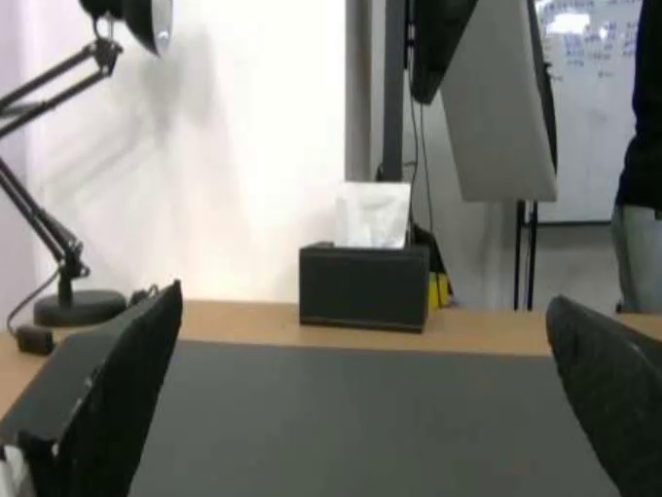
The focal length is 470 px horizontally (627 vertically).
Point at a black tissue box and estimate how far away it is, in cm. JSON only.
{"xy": [354, 287], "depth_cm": 74.1}
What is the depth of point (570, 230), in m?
2.94
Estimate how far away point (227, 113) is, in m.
0.92
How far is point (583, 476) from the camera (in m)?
0.36
